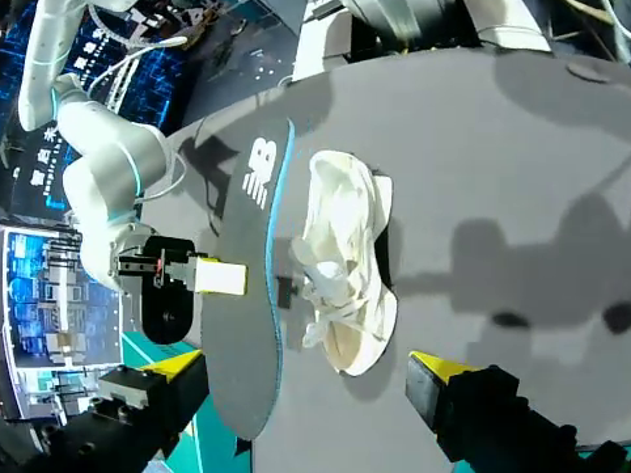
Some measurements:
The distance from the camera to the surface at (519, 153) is 29.1cm.
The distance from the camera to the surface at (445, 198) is 34.4cm.
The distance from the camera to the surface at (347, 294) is 29.7cm.
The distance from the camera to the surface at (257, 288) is 18.9cm.
